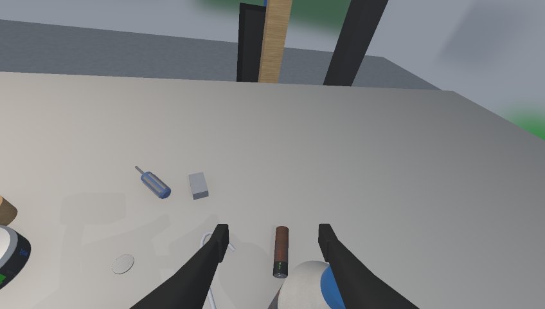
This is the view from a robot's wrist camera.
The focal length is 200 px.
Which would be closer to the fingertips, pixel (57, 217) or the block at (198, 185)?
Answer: The block at (198, 185)
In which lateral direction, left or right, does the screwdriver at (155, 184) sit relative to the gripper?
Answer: Left
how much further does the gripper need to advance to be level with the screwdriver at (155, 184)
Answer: About 204 millimeters
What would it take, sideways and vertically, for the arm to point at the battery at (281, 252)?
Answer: Right 11 millimeters and down 114 millimeters
